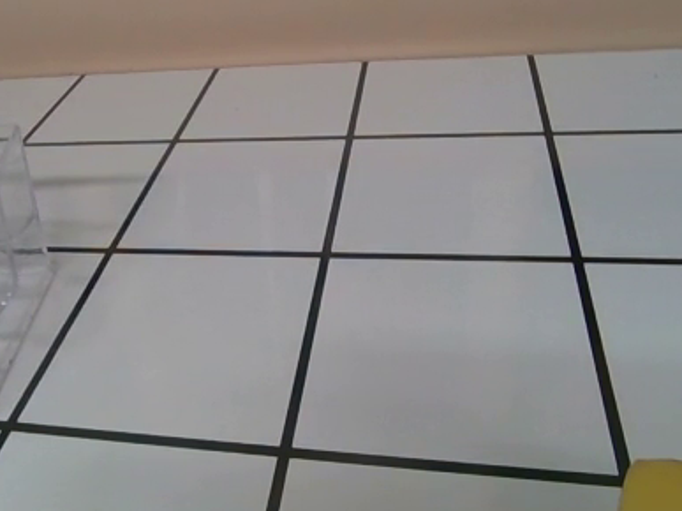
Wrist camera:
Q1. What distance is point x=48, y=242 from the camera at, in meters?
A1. Roughly 0.320 meters.

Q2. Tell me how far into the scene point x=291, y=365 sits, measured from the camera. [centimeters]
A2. Roughly 25.0 centimeters.

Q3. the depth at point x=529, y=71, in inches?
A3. Roughly 16.6 inches.

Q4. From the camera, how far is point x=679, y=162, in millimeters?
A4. Roughly 335 millimeters.

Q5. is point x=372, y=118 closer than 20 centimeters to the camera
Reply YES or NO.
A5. NO.

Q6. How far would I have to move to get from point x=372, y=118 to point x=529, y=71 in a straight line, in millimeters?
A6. Roughly 103 millimeters.

